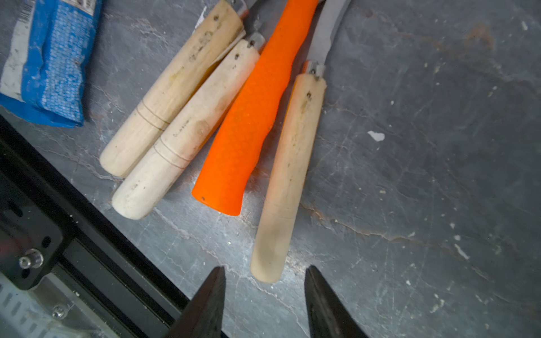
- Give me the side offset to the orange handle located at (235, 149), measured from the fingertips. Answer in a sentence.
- The left/right gap between the gripper fingers and the orange handle located at (235, 149) measures 1.8 centimetres left.
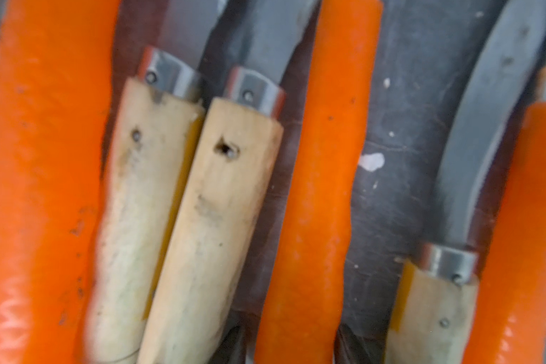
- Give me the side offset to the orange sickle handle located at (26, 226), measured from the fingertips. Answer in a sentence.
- The left/right gap between the gripper fingers and the orange sickle handle located at (26, 226) measures 5.7 centimetres left.
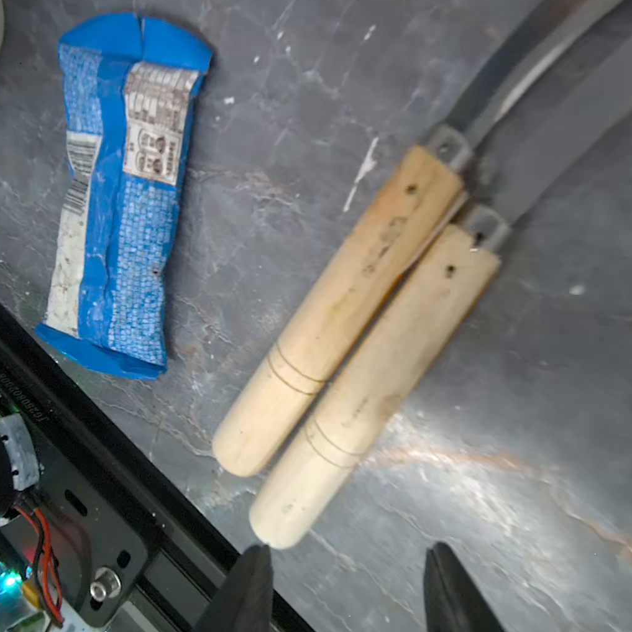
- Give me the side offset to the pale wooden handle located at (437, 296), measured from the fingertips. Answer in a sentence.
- The left/right gap between the gripper fingers and the pale wooden handle located at (437, 296) measures 2.6 centimetres right.
